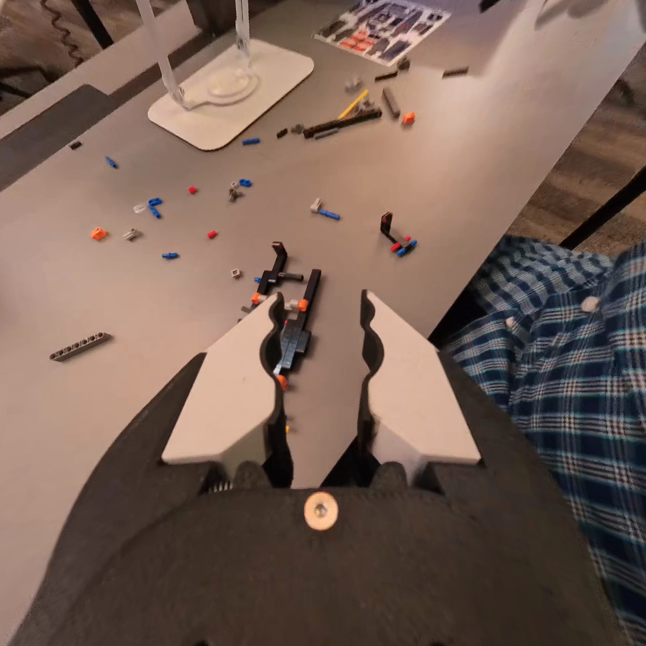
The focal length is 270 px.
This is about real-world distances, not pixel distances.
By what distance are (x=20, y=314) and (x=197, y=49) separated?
502 mm

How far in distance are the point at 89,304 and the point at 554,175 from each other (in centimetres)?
158.6

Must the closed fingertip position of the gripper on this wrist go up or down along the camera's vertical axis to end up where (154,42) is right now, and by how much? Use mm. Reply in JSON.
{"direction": "up", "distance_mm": 310}

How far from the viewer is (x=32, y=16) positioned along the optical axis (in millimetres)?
2306

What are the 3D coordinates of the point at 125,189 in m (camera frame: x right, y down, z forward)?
(-0.259, -0.175, 0.355)

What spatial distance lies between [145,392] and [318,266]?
7.97 inches

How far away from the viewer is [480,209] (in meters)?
0.283

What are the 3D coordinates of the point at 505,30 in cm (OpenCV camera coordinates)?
(26.1, -42.0, 38.9)

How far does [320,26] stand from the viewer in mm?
449

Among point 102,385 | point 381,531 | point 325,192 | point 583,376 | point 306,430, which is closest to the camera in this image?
point 381,531

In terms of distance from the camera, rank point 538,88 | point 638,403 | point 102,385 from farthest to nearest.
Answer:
point 538,88 > point 102,385 > point 638,403

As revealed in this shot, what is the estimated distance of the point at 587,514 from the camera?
0.147m

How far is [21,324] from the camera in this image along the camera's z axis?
0.292 m

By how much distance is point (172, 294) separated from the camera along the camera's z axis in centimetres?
28.6

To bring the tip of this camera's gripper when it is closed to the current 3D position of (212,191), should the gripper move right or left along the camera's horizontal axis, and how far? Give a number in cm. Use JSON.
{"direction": "left", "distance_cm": 13.7}

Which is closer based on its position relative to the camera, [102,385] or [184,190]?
[102,385]

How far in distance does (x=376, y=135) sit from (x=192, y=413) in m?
0.387

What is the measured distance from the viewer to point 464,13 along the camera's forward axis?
41.6cm

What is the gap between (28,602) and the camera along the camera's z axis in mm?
199

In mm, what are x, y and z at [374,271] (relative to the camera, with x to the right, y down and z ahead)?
(51, -52, 271)

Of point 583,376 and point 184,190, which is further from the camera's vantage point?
point 184,190

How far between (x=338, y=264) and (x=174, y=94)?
0.353 m

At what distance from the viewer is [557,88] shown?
33.5 centimetres

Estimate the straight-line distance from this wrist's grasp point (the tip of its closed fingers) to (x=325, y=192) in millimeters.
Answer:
214

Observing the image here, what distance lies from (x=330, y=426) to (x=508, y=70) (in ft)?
1.635

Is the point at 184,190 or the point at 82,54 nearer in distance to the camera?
the point at 184,190

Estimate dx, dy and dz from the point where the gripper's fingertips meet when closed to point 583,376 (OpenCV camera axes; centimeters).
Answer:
(16.1, 4.8, 1.6)
